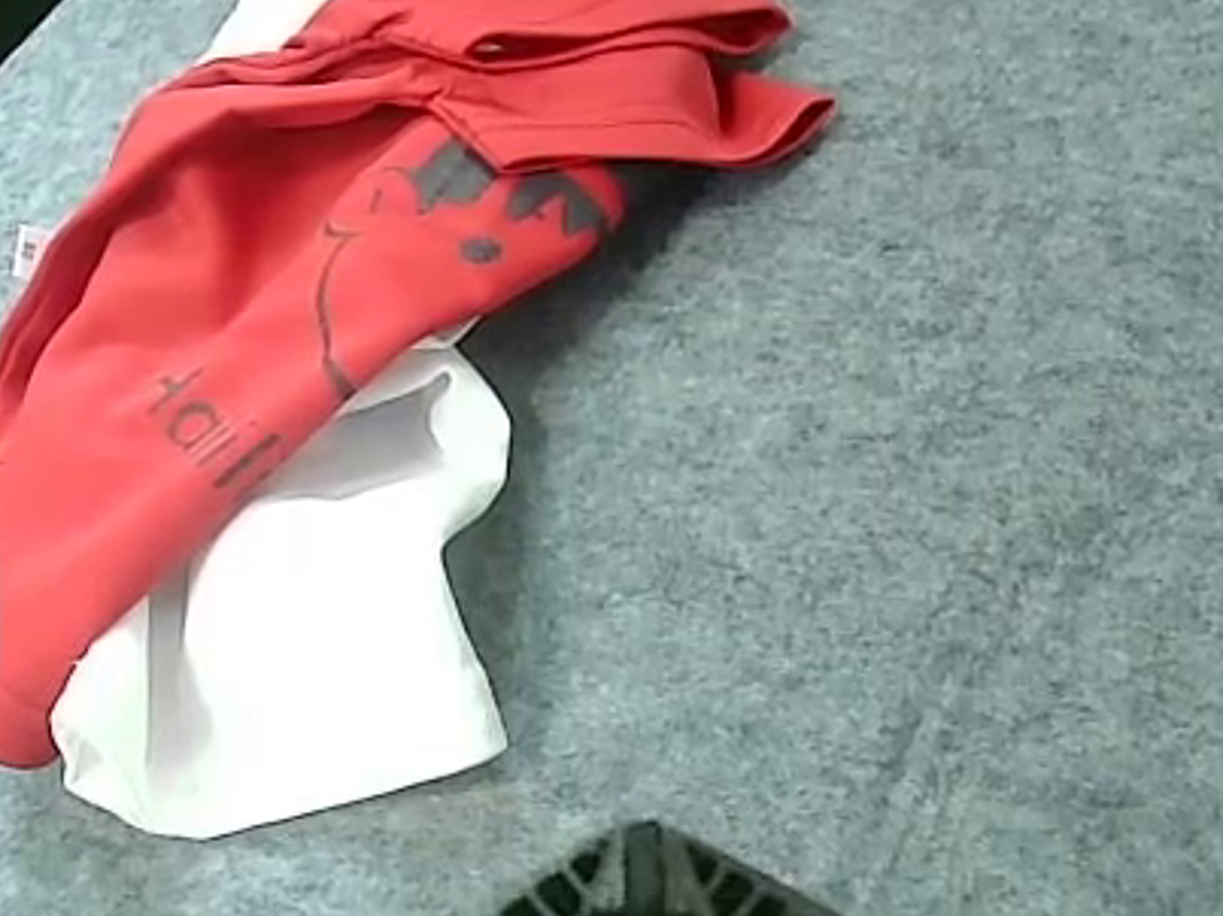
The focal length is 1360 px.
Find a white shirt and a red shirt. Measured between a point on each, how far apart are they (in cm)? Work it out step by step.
White shirt: at (314, 644), depth ≈ 29.8 cm
Red shirt: at (353, 235), depth ≈ 33.3 cm
Difference in the image plane ≈ 9.9 cm
Depth difference = 33.3 - 29.8 = 3.5 cm
Distance = √(difference in the image plane² + depth difference²) = √(9.9² + 3.5²) = 10.5 cm
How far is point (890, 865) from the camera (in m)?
0.277
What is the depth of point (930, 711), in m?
0.292
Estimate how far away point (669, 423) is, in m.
0.339
